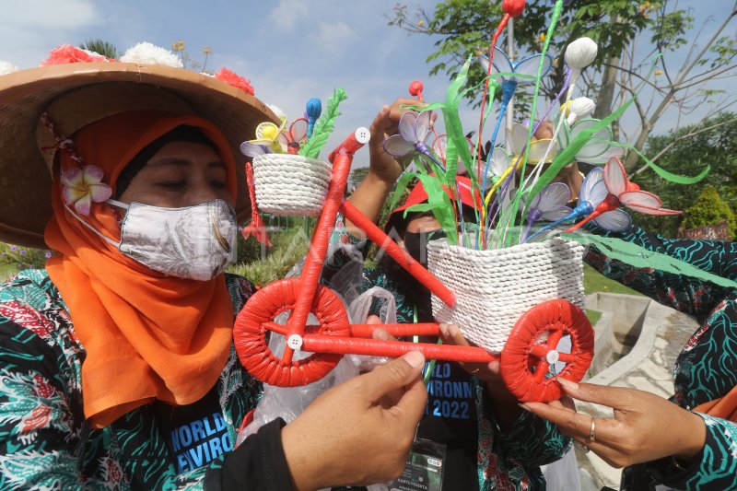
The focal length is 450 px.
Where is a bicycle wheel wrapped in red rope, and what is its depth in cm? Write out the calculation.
Location: (260, 338)
Endpoints: (238, 353), (345, 310)
Apparent size = sqrt((345 - 238)^2 + (353 - 310)^2) = 115 px
Physical size: about 9.7 cm
Depth = focal length * physical size / apparent size = 450 * 9.7 / 115 = 38.0 cm
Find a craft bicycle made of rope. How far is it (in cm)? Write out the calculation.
Location: (357, 338)
Endpoints: (258, 291), (592, 355)
Apparent size = sqrt((592 - 258)^2 + (355 - 291)^2) = 340 px
Physical size: about 28.4 cm
Depth = focal length * physical size / apparent size = 450 * 28.4 / 340 = 37.6 cm
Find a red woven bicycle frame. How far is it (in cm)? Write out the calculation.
Location: (320, 245)
Endpoints: (286, 361), (344, 144)
Apparent size = sqrt((344 - 286)^2 + (361 - 144)^2) = 225 px
Physical size: about 18.8 cm
Depth = focal length * physical size / apparent size = 450 * 18.8 / 225 = 37.6 cm
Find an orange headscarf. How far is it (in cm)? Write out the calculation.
Location: (134, 296)
Endpoints: (111, 116), (150, 401)
Apparent size = sqrt((150 - 111)^2 + (401 - 116)^2) = 288 px
Physical size: about 26.9 cm
Depth = focal length * physical size / apparent size = 450 * 26.9 / 288 = 42.0 cm
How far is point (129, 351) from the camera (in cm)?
41.0
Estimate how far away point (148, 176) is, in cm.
43.2
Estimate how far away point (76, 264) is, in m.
0.432
